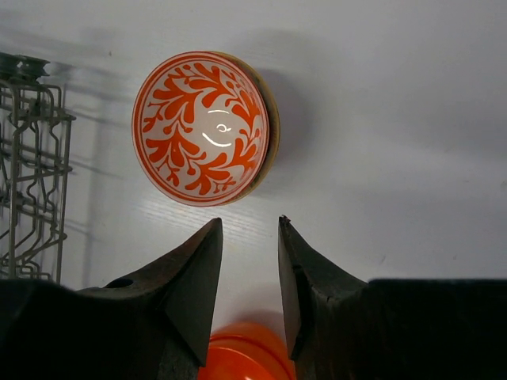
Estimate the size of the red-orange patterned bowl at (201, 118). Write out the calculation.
Real size ≈ 11.4 cm
Edge pixels: (201, 51), (201, 206)
Apparent size = 206 - 51 = 155 px
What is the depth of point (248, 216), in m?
0.32
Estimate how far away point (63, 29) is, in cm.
33.6
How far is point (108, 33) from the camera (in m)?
0.32
